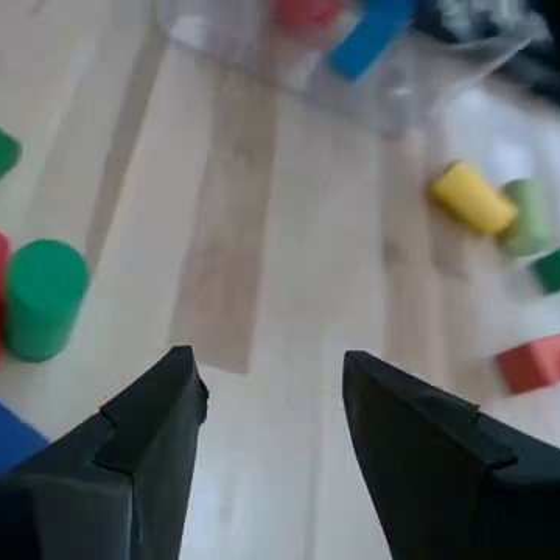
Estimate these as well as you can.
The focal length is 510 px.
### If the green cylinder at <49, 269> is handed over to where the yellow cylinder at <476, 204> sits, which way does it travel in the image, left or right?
Right.

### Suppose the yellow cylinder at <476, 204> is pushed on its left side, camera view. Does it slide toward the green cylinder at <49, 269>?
No.

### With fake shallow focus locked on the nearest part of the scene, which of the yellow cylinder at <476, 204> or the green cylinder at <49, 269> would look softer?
The yellow cylinder.

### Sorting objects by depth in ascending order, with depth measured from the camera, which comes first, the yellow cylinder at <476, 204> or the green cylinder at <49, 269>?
The green cylinder.

